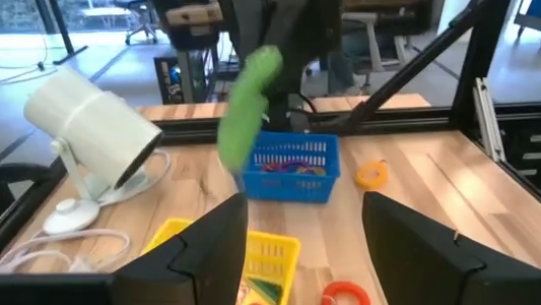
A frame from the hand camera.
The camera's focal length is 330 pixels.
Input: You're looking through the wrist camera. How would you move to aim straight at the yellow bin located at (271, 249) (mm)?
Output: 19 millimetres to the left, 161 millimetres down
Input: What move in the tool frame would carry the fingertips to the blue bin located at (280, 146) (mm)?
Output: 9 millimetres to the left, 126 millimetres down, 417 millimetres forward
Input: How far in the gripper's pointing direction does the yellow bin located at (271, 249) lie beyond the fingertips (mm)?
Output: 192 millimetres
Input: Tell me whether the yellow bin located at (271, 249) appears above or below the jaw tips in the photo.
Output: below
